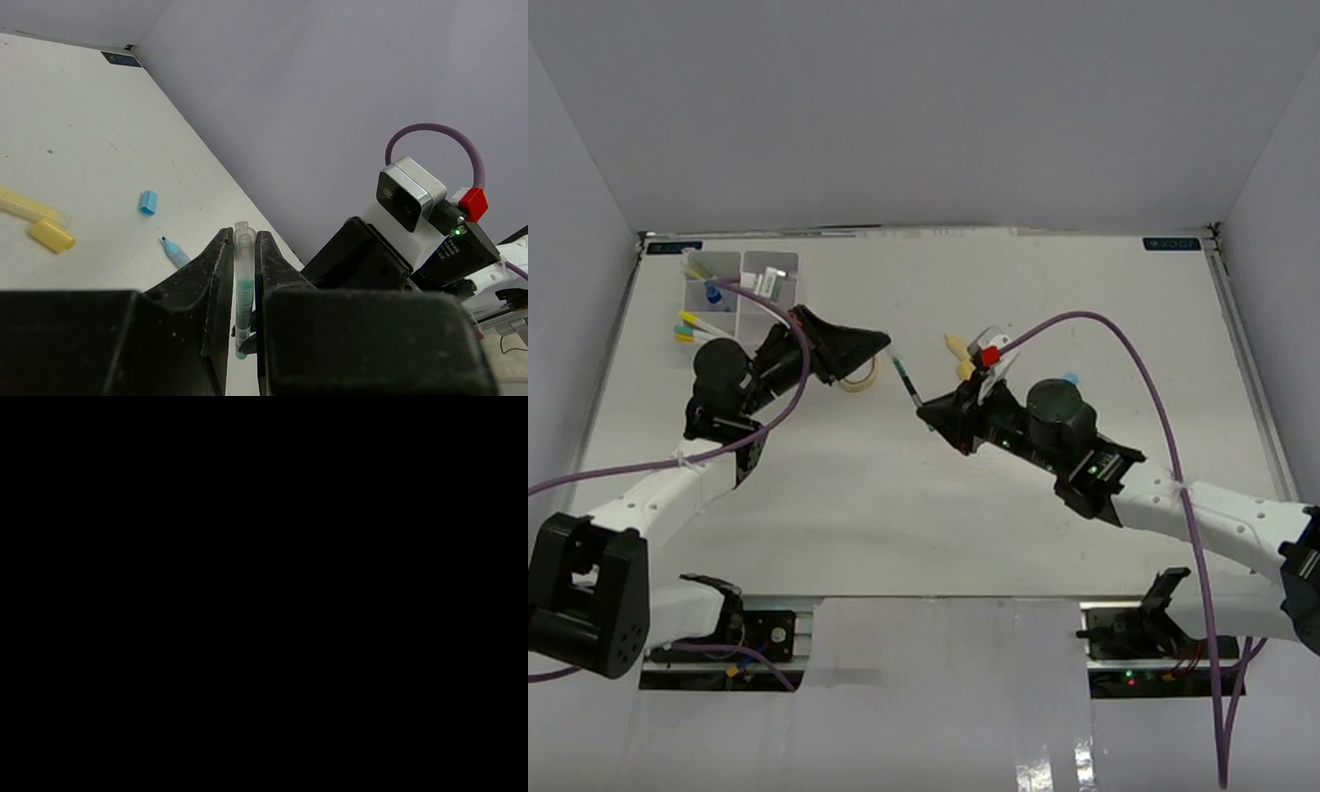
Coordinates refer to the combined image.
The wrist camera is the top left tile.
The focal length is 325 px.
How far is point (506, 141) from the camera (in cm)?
64.7
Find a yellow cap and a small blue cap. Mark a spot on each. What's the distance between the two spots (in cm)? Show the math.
Yellow cap: pixel (52, 235), depth ≈ 35.6 cm
Small blue cap: pixel (149, 202), depth ≈ 50.4 cm
Gap in the image plane ≈ 6.9 cm
Depth gap = 50.4 − 35.6 = 14.8 cm
Total distance = √(gap in the image plane² + depth gap²) = √(6.9² + 14.8²) = 16.3 cm
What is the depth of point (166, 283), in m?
0.085
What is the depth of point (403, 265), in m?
0.233
